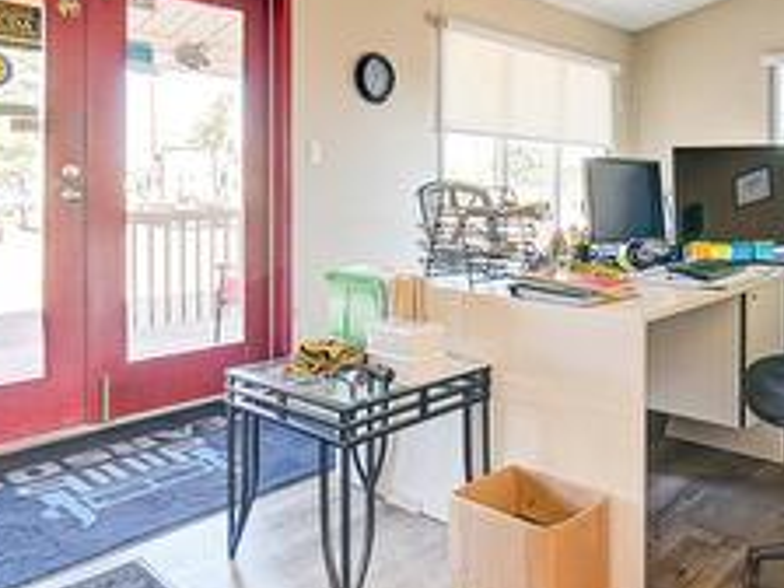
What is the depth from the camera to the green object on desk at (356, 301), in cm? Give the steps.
Edges: (359, 267), (359, 346)
Actual size across the line of sight ≈ 24.0 cm
Size in pixels = 346 - 267 = 79 px
Focal length ≈ 720 px
Depth = focal length · actual size / size in pixels = 720 · 24.0 / 79 = 218.7 cm
